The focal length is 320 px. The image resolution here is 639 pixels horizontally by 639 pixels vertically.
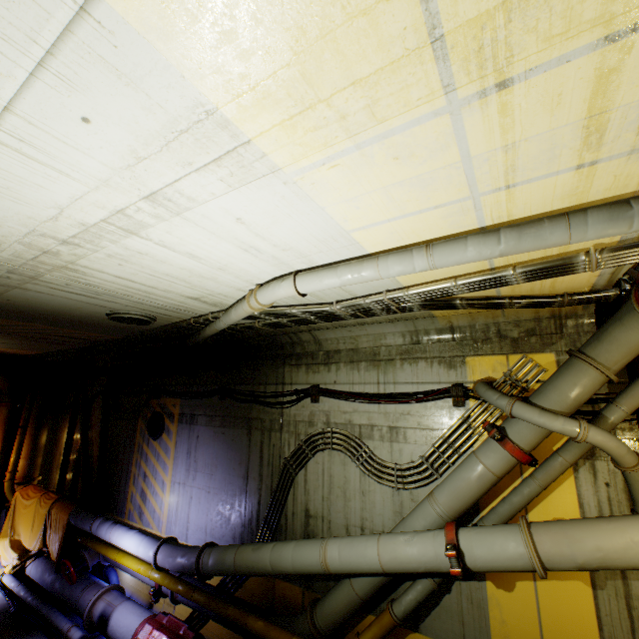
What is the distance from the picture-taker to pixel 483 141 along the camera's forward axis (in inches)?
72.7

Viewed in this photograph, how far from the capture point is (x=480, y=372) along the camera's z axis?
5.58m

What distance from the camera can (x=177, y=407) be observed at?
970 centimetres

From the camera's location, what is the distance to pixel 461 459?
546cm

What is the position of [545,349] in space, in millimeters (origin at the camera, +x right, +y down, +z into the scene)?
(3652, 492, 5160)

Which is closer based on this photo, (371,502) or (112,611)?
(371,502)

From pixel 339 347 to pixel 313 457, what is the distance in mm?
2454

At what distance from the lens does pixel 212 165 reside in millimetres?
2072

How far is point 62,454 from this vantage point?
1284 centimetres

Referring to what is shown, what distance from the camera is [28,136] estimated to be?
186cm

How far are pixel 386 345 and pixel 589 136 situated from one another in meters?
5.04

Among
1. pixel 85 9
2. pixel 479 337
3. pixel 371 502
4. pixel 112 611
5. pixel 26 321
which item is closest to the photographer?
pixel 85 9

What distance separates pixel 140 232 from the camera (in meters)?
2.94

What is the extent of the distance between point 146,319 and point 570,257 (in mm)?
6527

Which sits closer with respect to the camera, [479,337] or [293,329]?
[479,337]

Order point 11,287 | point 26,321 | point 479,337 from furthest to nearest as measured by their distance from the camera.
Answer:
1. point 26,321
2. point 479,337
3. point 11,287

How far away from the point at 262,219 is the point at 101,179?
1143 millimetres

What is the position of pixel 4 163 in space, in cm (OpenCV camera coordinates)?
(-205, -102, 208)

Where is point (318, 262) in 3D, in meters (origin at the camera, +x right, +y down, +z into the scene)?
(-0.02, -0.63, 3.53)

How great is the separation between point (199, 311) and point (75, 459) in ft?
36.0

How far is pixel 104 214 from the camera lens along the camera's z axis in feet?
8.71

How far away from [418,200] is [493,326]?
4.04 meters

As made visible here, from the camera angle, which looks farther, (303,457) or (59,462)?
(59,462)
